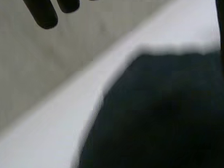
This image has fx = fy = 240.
pixel (x=123, y=26) distance to camera: 813 millimetres
pixel (x=64, y=114) range from camera: 571 millimetres
viewer distance to pixel (x=15, y=66): 682 millimetres
pixel (x=13, y=58) rearward offset from pixel (x=67, y=151): 244 millimetres
pixel (x=11, y=0) depth (from camera): 647 millimetres
